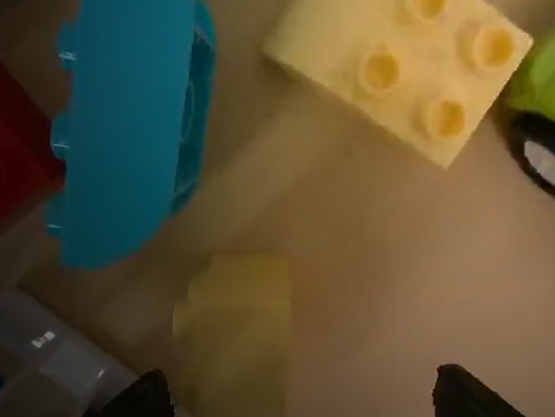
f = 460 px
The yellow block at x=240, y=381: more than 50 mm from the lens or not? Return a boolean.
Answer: true
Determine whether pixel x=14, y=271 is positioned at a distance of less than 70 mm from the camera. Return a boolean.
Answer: false
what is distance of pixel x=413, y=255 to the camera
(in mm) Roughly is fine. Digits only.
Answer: 121
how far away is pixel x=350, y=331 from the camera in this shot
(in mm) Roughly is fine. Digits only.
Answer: 125
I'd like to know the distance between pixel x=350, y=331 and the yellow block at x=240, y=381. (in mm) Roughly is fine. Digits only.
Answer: 41
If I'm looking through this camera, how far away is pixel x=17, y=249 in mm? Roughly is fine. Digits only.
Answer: 122
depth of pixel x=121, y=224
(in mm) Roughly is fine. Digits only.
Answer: 88
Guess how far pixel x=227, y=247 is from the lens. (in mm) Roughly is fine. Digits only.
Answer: 122
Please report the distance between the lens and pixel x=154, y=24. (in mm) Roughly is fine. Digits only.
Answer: 81
